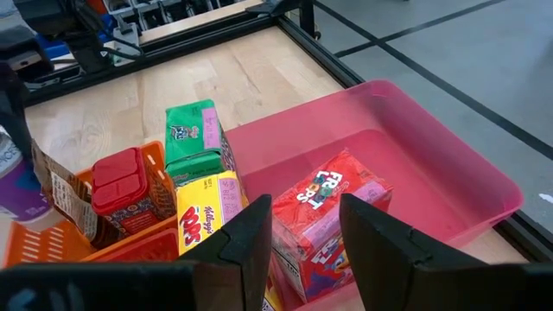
<question>closer one? the red cereal box at 332,203 / the pink tray at 448,164</question>
<answer>red cereal box</answer>
<question>closer one? the yellow box at 207,215 / the green box at 194,130</question>
<answer>yellow box</answer>
<question>closer one? pixel 492,261 / pixel 441,26</question>
<answer>pixel 492,261</answer>
